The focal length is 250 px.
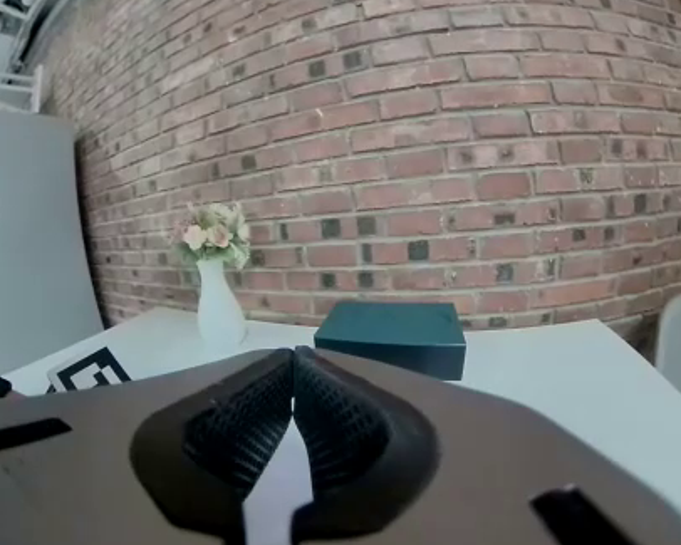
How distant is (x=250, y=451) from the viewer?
85 millimetres

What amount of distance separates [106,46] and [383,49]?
111.8 centimetres

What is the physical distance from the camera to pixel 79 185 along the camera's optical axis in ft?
2.357

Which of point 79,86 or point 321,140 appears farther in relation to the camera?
point 79,86

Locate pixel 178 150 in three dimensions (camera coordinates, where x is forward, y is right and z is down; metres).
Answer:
(0.568, -0.457, -0.338)

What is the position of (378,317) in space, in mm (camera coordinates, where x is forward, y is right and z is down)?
(497, 72, 87)

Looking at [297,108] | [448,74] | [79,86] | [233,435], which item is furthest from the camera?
[79,86]

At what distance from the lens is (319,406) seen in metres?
0.096

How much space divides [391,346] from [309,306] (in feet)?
0.868

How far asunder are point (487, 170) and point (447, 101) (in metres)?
0.158

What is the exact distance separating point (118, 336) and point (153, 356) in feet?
0.649

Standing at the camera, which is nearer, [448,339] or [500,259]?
[448,339]

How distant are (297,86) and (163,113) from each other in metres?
0.448

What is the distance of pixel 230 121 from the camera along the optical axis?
1.690ft

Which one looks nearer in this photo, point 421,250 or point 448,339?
point 448,339

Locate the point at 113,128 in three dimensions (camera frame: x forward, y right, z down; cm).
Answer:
(59.3, -82.0, -49.8)

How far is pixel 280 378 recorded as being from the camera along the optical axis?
0.331 feet

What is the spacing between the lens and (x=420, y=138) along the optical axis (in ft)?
1.509

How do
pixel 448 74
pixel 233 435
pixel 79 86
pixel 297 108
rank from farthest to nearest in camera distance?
pixel 79 86, pixel 297 108, pixel 448 74, pixel 233 435

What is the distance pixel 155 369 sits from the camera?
17.77 inches

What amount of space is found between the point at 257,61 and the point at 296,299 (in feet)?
1.977

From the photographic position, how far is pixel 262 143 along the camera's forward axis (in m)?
0.520

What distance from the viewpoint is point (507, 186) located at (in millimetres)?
459
